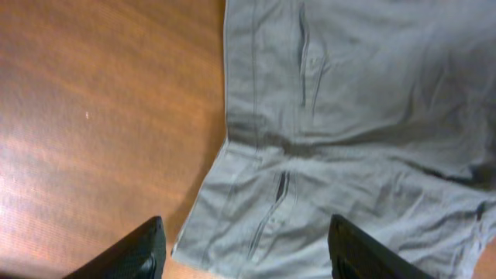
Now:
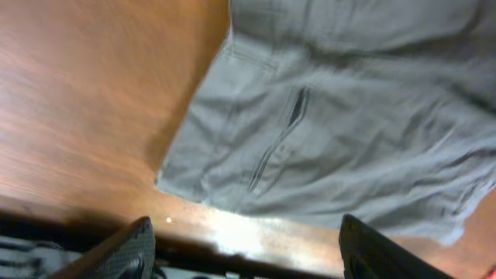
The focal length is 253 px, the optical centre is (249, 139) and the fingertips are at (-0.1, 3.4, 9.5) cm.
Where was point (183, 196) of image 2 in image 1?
[193, 265]
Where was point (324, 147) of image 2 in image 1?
[309, 217]
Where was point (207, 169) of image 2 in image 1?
[213, 240]
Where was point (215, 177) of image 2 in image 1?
[219, 247]
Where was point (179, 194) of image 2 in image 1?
[190, 263]
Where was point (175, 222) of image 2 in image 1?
out of view
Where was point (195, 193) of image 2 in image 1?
[203, 262]
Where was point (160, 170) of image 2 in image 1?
[176, 243]
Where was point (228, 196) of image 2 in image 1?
[231, 264]
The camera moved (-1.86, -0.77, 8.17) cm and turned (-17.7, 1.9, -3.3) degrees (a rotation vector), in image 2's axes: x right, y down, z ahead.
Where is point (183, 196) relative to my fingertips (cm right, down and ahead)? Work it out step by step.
Match in image 1: (193, 265)
Lens distortion: small, but there's too little parallax to triangulate reliably
Depth ≈ 25.4 cm
Right of the camera = (x - centre x) * depth / focal length = (183 - 249) * 25.4 / 253 = -6.6 cm
Down from the camera = (y - centre y) * depth / focal length = (196 - 139) * 25.4 / 253 = 5.7 cm
From the fingertips = (right, down, depth) - fingertips = (-6.6, 5.7, 25.4) - (-0.1, 3.4, 9.5) = (-6.5, 2.3, 15.9) cm
If I closed now, would that point be between the fingertips? no
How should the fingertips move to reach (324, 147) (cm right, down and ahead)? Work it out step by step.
Match in image 1: (309, 217)
Lens distortion: small
With the camera's turn undone = (309, 217) rotated by (17.7, -1.9, 3.3) degrees = (295, 139)
Disparity in x = 295 - 324 = -29 px
Pixels from centre = 295 - 249 = 46 px
Depth = (focal length * move right - pixels from centre * move ahead) / disparity = (253 * (-1.86) - 46 * 8.17) / (-29) = (-470.58 - 375.82) / (-29) = -846.4 / (-29) = 29.2 cm
Right of the camera = (x - centre x) * depth / focal length = (324 - 249) * 29.2 / 253 = 8.7 cm
Down from the camera = (y - centre y) * depth / focal length = (147 - 139) * 29.2 / 253 = 0.9 cm
From the fingertips = (right, down, depth) - fingertips = (8.7, 0.9, 29.2) - (-0.1, 3.4, 9.5) = (8.8, -2.5, 19.7) cm
If I closed now, would that point be between the fingertips? no
